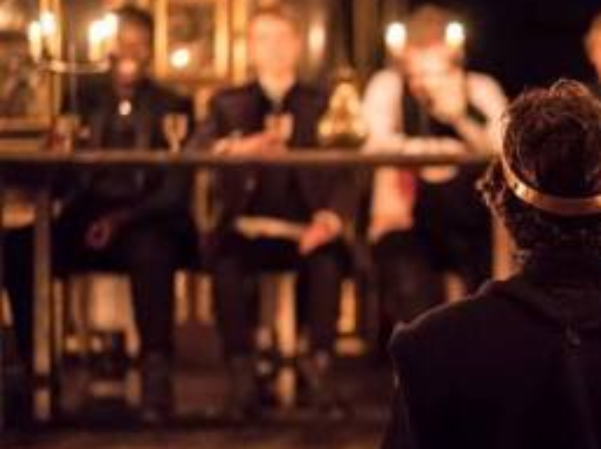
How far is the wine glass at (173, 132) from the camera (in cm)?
942.8
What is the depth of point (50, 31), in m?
9.80
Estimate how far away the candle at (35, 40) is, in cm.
950.9
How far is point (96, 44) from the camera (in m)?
9.68
